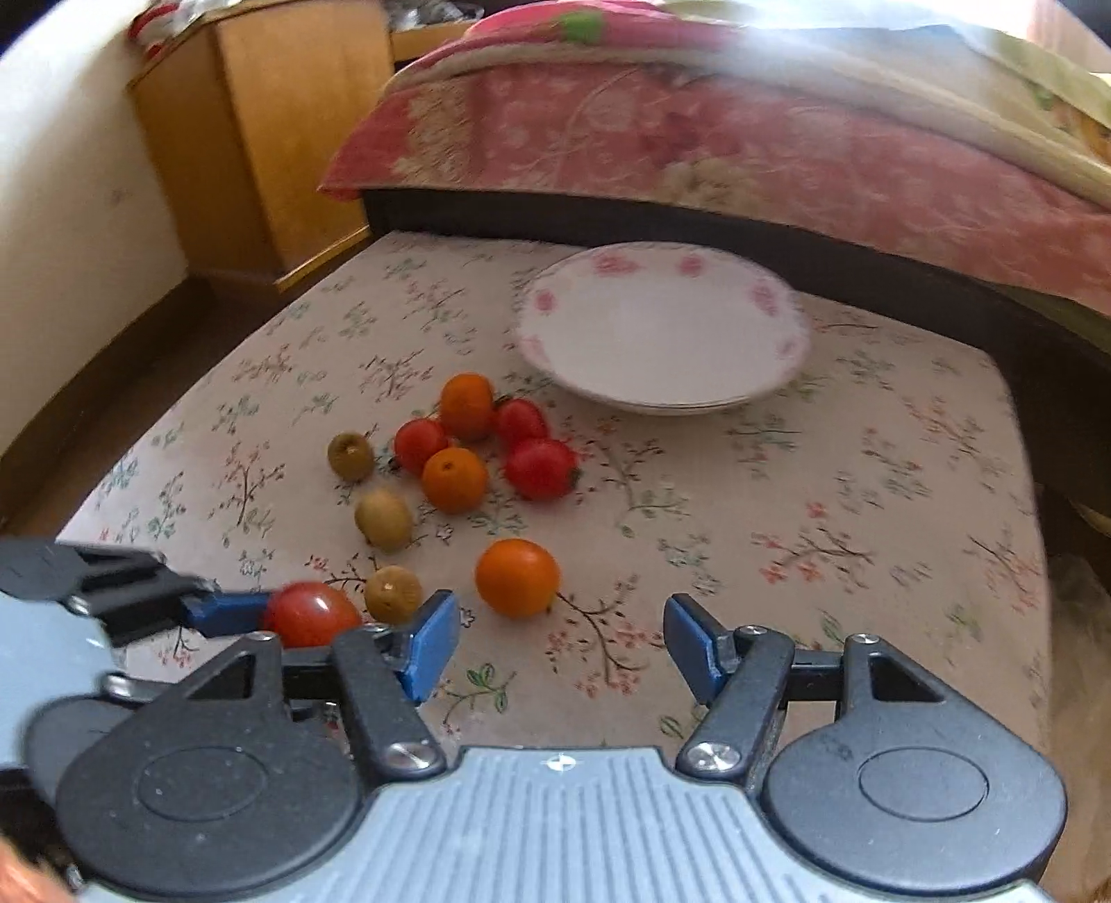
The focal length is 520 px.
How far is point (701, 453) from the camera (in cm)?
26.6
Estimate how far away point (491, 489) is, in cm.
26.4
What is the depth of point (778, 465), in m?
0.256
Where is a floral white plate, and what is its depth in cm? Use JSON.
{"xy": [650, 327], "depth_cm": 33.1}
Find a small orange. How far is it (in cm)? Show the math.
Position in the image: (453, 478)
Edges: (424, 491), (486, 470)
Span in pixels = sqrt((486 - 424)^2 + (491 - 470)^2) = 65 px
True span ≈ 3.2 cm
Distance from the camera = focal length * true span / span in pixels = 520 * 3.2 / 65 = 25.6 cm
